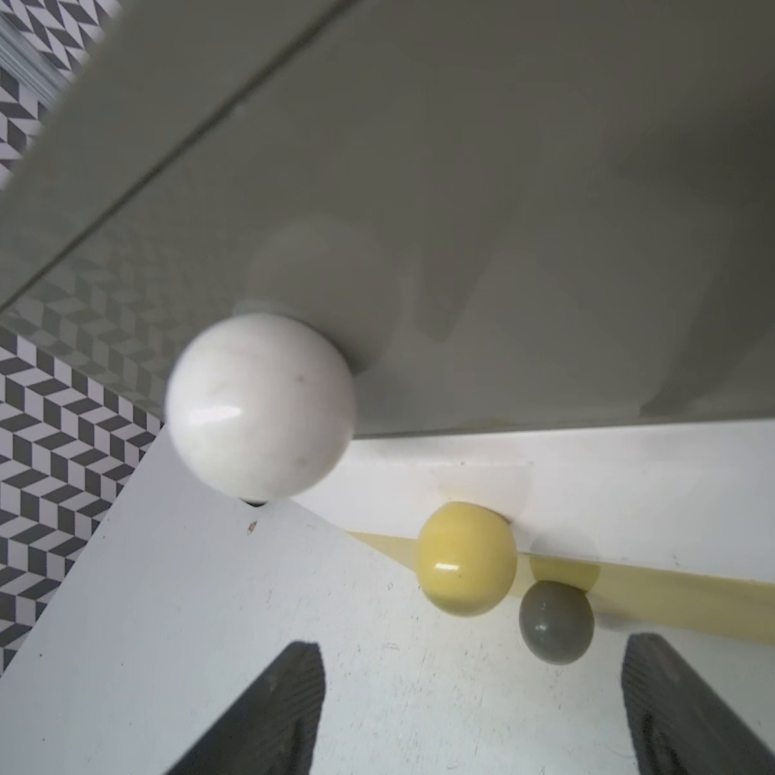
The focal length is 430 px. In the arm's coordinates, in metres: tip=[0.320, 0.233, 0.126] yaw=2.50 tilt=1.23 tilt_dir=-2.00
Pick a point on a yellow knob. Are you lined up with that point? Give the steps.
Yellow knob: pixel (466, 544)
Where the gripper would land if lowered straight down: (606, 723)
Error right in the image ≈ -0.001 m
Error up in the image ≈ 0.025 m
Image right, in the arm's axes = (cos(yaw), sin(yaw)) = (cos(2.50), sin(2.50)) = (-0.801, 0.598)
Image up, in the arm's axes = (-sin(yaw), cos(yaw)) = (-0.598, -0.801)
Move = error right × image right + error up × image up = -0.001 × (-0.801, 0.598) + 0.025 × (-0.598, -0.801) = (-0.014, -0.021) m
Target = tip + move = (0.320, 0.233) + (-0.014, -0.021) = (0.306, 0.212) m
Length of the move = √((-0.014)² + (-0.021)²) = 0.025 m
Lined up (within 0.02 m)? 0.025 ≥ 0.02, so no
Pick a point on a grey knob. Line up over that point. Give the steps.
Grey knob: pixel (552, 625)
Where the gripper would land if lowered straight down: (606, 723)
Error right in the image ≈ 0.001 m
Error up in the image ≈ 0.021 m
Image right, in the arm's axes = (cos(yaw), sin(yaw)) = (cos(2.50), sin(2.50)) = (-0.801, 0.598)
Image up, in the arm's axes = (-sin(yaw), cos(yaw)) = (-0.598, -0.801)
Move = error right × image right + error up × image up = 0.001 × (-0.801, 0.598) + 0.021 × (-0.598, -0.801) = (-0.013, -0.016) m
Target = tip + move = (0.320, 0.233) + (-0.013, -0.016) = (0.307, 0.217) m
Length of the move = √((-0.013)² + (-0.016)²) = 0.021 m
Already lined up (within 0.02 m)? 0.021 ≥ 0.02, so no
